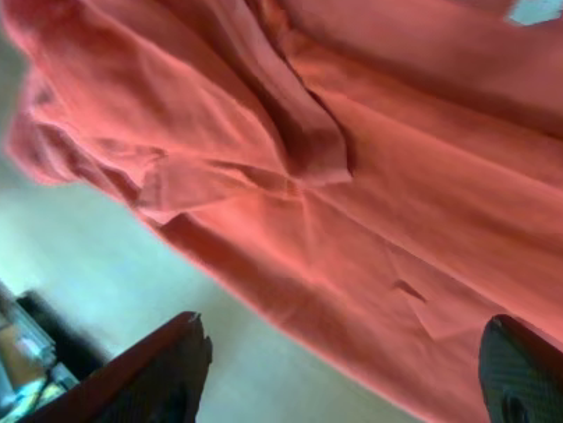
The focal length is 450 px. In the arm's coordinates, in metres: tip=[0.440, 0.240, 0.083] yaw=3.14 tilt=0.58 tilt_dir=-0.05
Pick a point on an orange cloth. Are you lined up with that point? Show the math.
Orange cloth: at (422, 166)
Where the gripper would land: (458, 211)
Gap right in the image ≈ -0.013 m
Gap up in the image ≈ 0.013 m
Image right, in the arm's axes = (cos(yaw), sin(yaw)) = (cos(3.14), sin(3.14)) = (-1.000, 0.002)
Image up, in the arm's axes = (-sin(yaw), cos(yaw)) = (-0.002, -1.000)
Move = gap right × image right + gap up × image up = -0.013 × (-1.000, 0.002) + 0.013 × (-0.002, -1.000) = (0.013, -0.013) m
New position = tip + move = (0.440, 0.240) + (0.013, -0.013) = (0.453, 0.227) m
Distance to move = √(0.013² + (-0.013)²) = 0.018 m
Lined up (within 0.02 m)? 0.018 < 0.02, so yes
